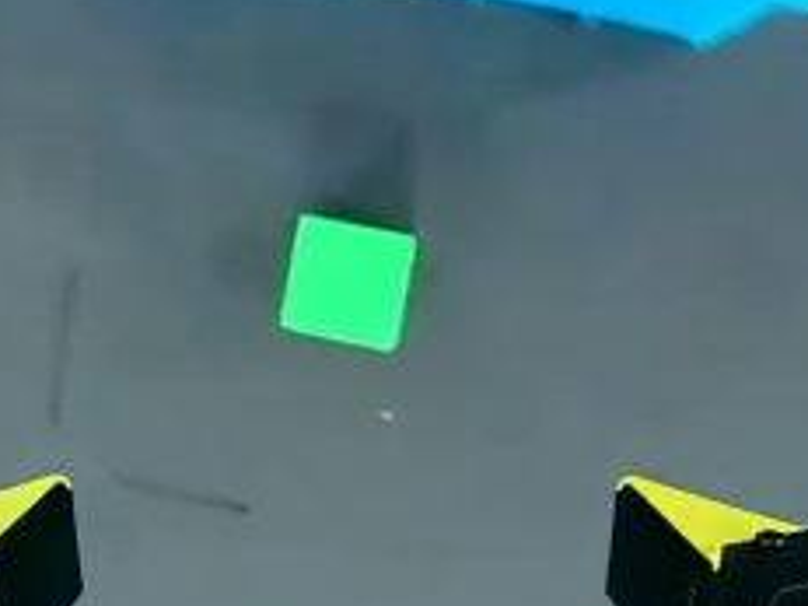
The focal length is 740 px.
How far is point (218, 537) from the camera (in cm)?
21.5
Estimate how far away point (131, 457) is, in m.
0.216
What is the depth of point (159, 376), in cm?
21.6
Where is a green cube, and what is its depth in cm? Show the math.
Location: (351, 267)
Endpoints: (287, 270), (407, 294)
Size in the image = sqrt((407 - 287)^2 + (294 - 270)^2) = 122 px
True size ≈ 3.1 cm
Distance = focal length * true size / size in the image = 740 * 3.1 / 122 = 18.8 cm
